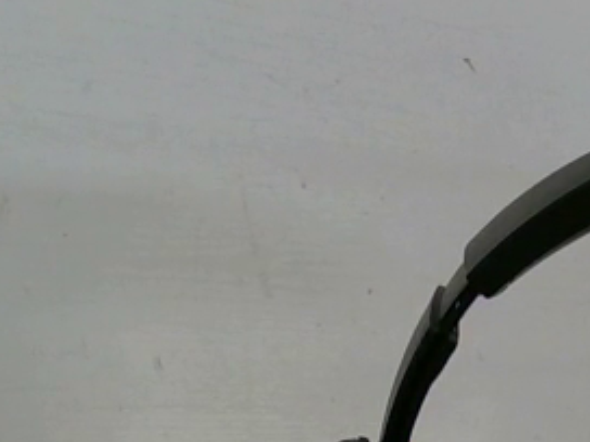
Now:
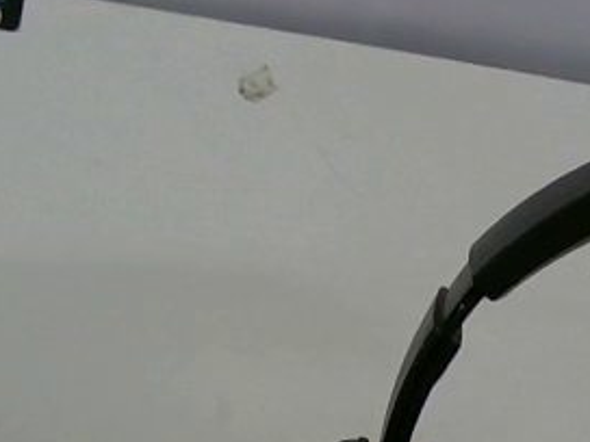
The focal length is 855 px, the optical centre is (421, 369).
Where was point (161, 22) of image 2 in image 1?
out of view
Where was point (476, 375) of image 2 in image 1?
[333, 174]
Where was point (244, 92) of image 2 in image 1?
out of view
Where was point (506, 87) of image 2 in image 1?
out of view
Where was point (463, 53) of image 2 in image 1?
out of view
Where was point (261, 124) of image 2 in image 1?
out of view
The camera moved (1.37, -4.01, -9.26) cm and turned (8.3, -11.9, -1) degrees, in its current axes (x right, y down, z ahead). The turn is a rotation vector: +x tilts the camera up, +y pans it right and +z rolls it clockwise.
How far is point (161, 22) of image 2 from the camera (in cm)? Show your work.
Match in image 1: out of view, so can't triangulate
Depth by eye ≈ 57.6 cm
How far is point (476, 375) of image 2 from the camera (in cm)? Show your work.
Match in image 1: (333, 174)
Lens distortion: small
Corrected for the turn = (333, 174) rotated by (-8.3, 11.9, 1) degrees = (514, 301)
Shift in y = 301 − 375 = -74 px
Pixels from centre = 301 − 369 = -68 px
Depth = (focal length × move down − pixels from centre × move ahead) ÷ shift = (855 × (-4.01) − (-68) × (-9.26)) ÷ (-74) = (-3428.55 − 629.68) ÷ (-74) = -4058.23 ÷ (-74) = 54.8 cm
